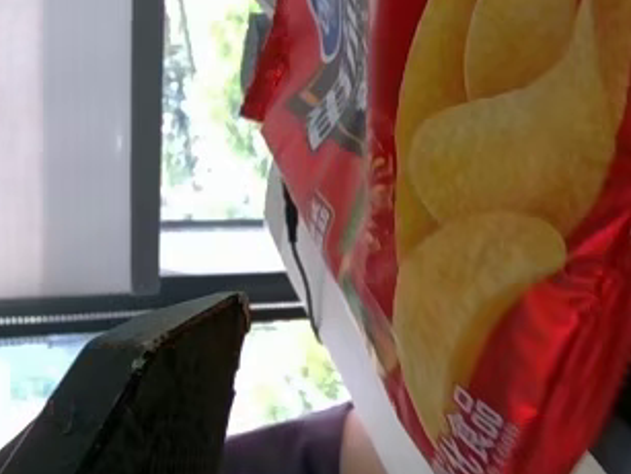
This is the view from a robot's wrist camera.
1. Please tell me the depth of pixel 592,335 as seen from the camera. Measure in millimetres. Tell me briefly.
Approximately 99 mm.
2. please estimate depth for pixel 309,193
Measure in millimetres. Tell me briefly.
210 mm or so.
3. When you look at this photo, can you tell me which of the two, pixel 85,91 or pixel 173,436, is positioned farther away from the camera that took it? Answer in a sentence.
Pixel 85,91, it's more distant.
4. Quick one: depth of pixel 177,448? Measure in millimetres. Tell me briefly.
Close to 81 mm.
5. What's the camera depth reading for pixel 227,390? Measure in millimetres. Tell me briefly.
About 98 mm.
